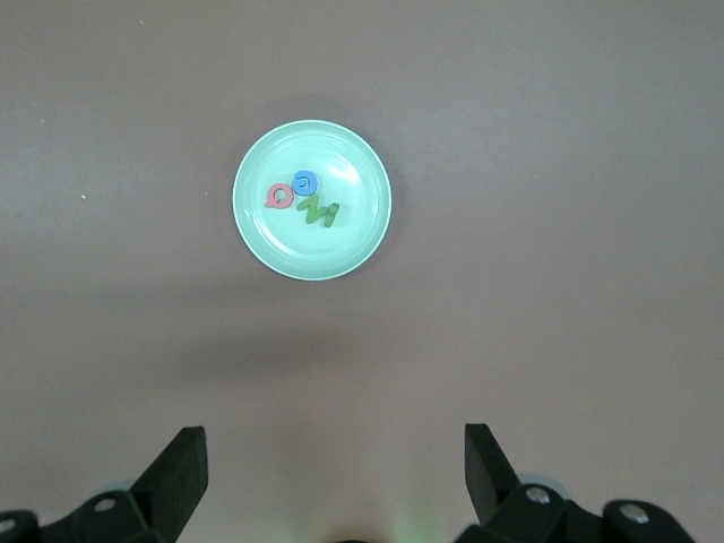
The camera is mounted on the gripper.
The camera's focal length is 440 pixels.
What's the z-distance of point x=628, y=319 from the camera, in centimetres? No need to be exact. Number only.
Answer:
59
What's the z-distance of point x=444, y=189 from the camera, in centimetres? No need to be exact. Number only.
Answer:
56
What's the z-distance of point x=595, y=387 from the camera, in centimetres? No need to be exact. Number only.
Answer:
60
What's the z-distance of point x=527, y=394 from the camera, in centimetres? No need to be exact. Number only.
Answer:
60
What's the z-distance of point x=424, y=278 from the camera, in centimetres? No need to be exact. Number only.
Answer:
58
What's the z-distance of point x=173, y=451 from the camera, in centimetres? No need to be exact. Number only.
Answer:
13
